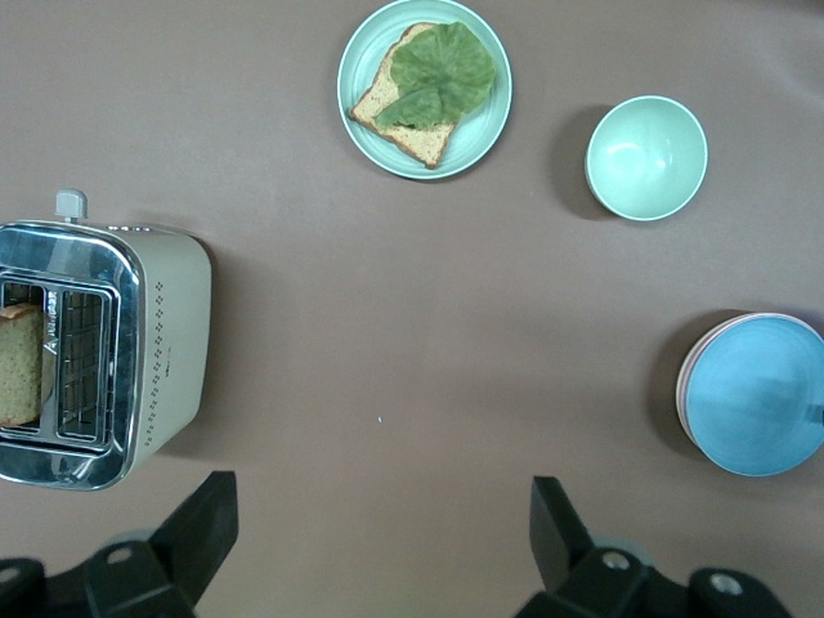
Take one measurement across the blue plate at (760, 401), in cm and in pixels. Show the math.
Real size ≈ 20.8 cm
Edges: (749, 313), (749, 475)
Apparent size = 475 - 313 = 162 px
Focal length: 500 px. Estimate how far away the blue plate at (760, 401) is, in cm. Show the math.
Distance = focal length · real size / apparent size = 500 · 20.8 / 162 = 64.2 cm
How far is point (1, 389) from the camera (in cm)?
43.2
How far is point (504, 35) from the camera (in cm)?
57.6
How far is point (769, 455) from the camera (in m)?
0.631
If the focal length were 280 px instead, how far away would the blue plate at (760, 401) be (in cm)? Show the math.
Distance = focal length · real size / apparent size = 280 · 20.8 / 162 = 36.0 cm
